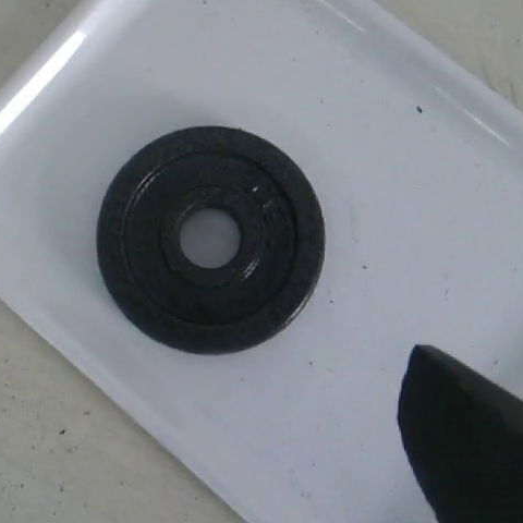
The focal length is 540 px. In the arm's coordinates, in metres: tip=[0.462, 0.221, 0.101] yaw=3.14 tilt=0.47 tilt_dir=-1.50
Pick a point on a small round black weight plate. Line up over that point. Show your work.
Small round black weight plate: at (198, 309)
Spot straight below the gripper: (196, 346)
Offset right in the picture ~ 0.001 m
Offset up in the picture ~ 0.014 m
Picture right, in the arm's axes = (cos(yaw), sin(yaw)) = (cos(3.14), sin(3.14)) = (-1.000, 0.002)
Picture up, in the arm's axes = (-sin(yaw), cos(yaw)) = (-0.002, -1.000)
Move = offset right * picture right + offset up * picture up = 0.001 * (-1.000, 0.002) + 0.014 * (-0.002, -1.000) = (-0.001, -0.014) m
New position = tip + move = (0.462, 0.221) + (-0.001, -0.014) = (0.461, 0.207) m
Length of the move = sqrt((-0.001)**2 + (-0.014)**2) = 0.014 m
Lined up before moving (within 0.02 m)? 0.014 < 0.02, so yes
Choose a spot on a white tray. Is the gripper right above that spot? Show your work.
White tray: at (421, 163)
Spot straight below the gripper: (196, 346)
Offset right in the picture ~ 0.097 m
Offset up in the picture ~ 0.079 m
Picture right, in the arm's axes = (cos(yaw), sin(yaw)) = (cos(3.14), sin(3.14)) = (-1.000, 0.002)
Picture up, in the arm's axes = (-sin(yaw), cos(yaw)) = (-0.002, -1.000)
Move = offset right * picture right + offset up * picture up = 0.097 * (-1.000, 0.002) + 0.079 * (-0.002, -1.000) = (-0.097, -0.079) m
New position = tip + move = (0.462, 0.221) + (-0.097, -0.079) = (0.365, 0.142) m
Length of the move = sqrt((-0.097)**2 + (-0.079)**2) = 0.125 m
Lined up (within 0.02 m)? 0.125 >= 0.02, so no
